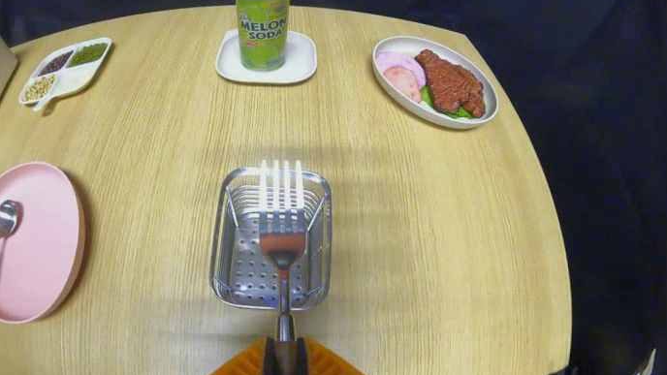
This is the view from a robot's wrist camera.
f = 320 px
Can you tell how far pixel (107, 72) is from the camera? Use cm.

approximately 37.7 centimeters

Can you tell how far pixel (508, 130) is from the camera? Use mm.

approximately 448 millimeters

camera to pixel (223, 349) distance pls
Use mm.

approximately 237 millimeters

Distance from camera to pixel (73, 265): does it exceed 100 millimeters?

yep

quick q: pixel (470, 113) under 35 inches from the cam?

yep

